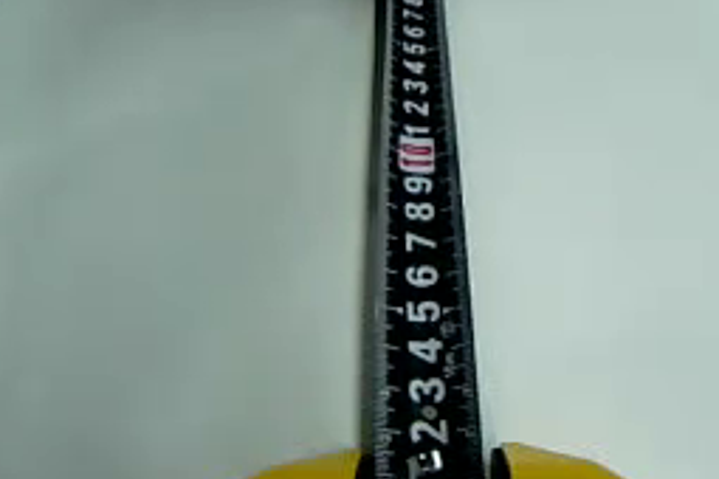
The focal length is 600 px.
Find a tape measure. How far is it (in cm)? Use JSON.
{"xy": [424, 376], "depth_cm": 12.5}
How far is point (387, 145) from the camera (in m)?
0.172
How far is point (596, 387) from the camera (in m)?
0.143
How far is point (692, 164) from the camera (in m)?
0.192
